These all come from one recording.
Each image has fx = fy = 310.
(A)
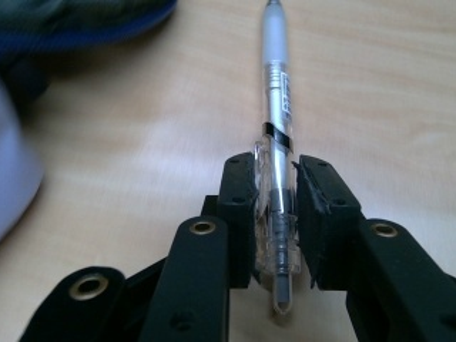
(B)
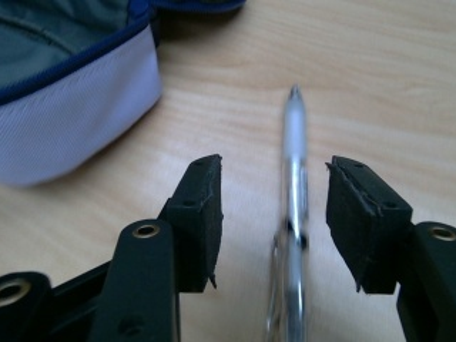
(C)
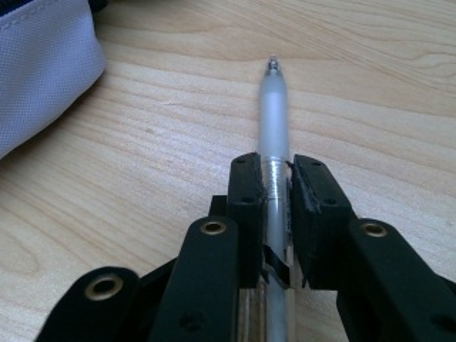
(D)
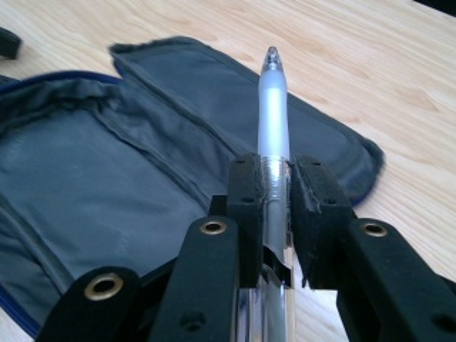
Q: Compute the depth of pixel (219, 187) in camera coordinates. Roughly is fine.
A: approximately 20 centimetres
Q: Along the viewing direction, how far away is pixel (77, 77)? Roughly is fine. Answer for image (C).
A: approximately 12 centimetres
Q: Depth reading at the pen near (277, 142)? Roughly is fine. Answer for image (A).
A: approximately 10 centimetres
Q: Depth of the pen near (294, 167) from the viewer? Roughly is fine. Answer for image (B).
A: approximately 15 centimetres
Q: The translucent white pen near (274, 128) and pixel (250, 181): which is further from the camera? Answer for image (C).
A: the translucent white pen near (274, 128)
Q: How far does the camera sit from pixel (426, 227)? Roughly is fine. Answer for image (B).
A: approximately 7 centimetres
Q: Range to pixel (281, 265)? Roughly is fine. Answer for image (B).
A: approximately 13 centimetres
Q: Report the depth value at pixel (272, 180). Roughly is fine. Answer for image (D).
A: approximately 10 centimetres
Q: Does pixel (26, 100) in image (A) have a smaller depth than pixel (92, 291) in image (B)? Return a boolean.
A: false
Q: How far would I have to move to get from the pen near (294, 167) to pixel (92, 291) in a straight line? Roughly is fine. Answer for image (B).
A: approximately 11 centimetres
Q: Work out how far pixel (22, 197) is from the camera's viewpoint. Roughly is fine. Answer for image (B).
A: approximately 15 centimetres
